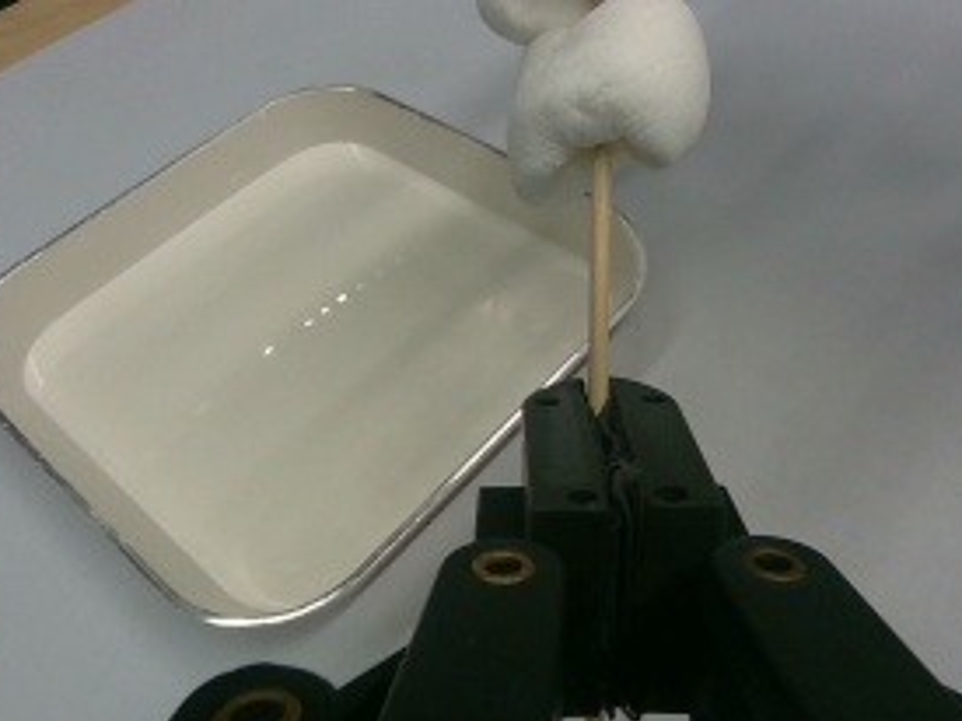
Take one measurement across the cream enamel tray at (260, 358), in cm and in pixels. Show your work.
Actual size ≈ 15.1 cm
Edge pixels: (92, 516), (481, 148)
Size in the image = √((481 - 92)² + (516 - 148)²) = 535 px
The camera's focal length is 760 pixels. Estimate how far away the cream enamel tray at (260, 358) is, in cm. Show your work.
Distance = focal length · actual size / size in the image = 760 · 15.1 / 535 = 21.5 cm
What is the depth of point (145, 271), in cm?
24.0
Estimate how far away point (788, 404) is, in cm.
19.8
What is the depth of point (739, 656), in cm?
6.7
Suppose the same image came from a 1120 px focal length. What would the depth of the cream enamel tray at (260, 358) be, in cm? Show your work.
Distance = focal length · actual size / size in the image = 1120 · 15.1 / 535 = 31.6 cm
